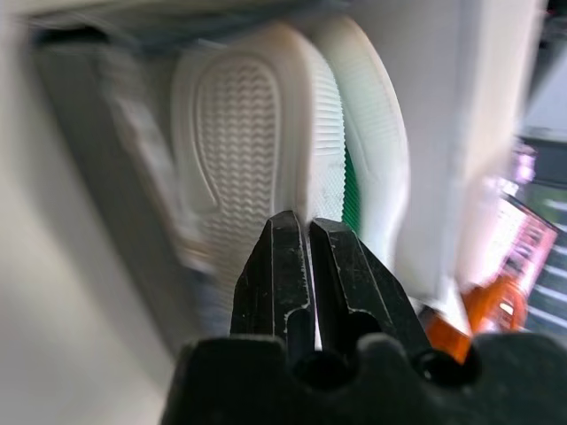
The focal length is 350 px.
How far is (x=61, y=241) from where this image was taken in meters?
0.119

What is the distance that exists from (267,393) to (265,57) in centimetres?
8.1

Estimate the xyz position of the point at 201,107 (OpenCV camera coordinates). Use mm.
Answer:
(-23, -31, 105)

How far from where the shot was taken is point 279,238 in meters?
0.079

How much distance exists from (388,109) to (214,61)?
6.2cm

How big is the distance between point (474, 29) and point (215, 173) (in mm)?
124

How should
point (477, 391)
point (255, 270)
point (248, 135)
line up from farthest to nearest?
point (248, 135)
point (255, 270)
point (477, 391)

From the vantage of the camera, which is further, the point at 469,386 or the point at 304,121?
the point at 304,121

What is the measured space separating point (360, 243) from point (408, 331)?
0.94 inches

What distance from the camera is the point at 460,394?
0.049 metres

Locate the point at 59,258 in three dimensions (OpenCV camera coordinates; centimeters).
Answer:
(-7.6, 1.6, 12.0)

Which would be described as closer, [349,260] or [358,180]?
[349,260]

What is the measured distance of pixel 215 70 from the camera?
9.9 centimetres

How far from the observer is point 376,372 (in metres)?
0.052

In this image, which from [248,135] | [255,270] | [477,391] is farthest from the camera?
[248,135]

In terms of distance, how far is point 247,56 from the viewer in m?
0.096

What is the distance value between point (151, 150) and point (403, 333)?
3.86 inches

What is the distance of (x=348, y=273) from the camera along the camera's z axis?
0.071m

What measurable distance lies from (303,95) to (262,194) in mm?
31

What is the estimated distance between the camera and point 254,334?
0.064 meters

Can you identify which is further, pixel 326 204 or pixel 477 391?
pixel 326 204

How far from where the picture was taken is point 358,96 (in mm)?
115

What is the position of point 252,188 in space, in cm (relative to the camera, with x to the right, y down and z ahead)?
(-0.8, -0.7, 10.5)
